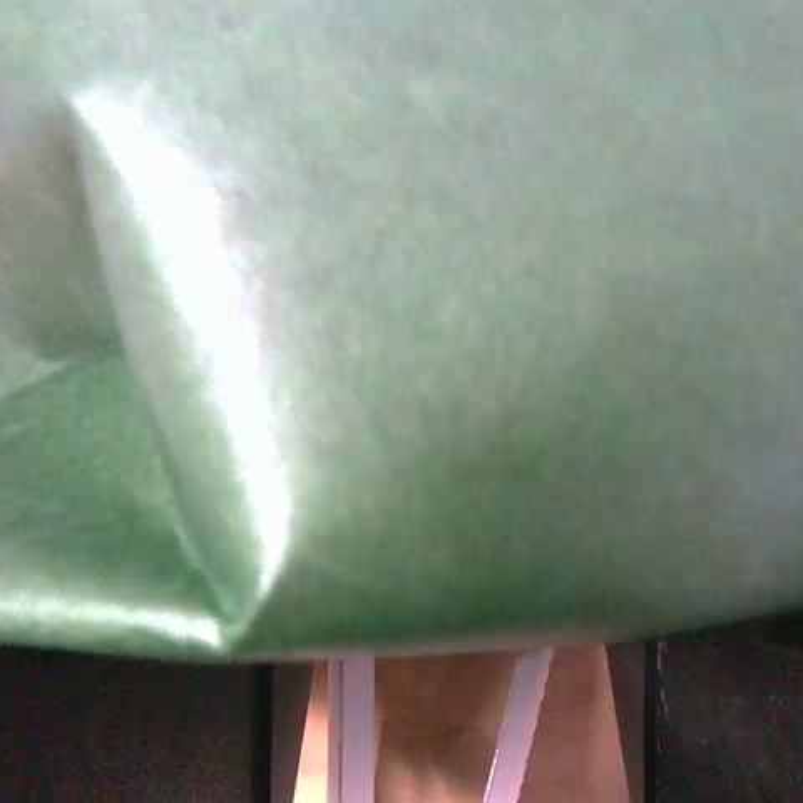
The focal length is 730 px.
Q: How much space is there between your fingertips and the green bag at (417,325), in inches? No need to be exact. Use a full sentence.
A: The straight-line distance between the gripper tips and the green bag is 4 inches.
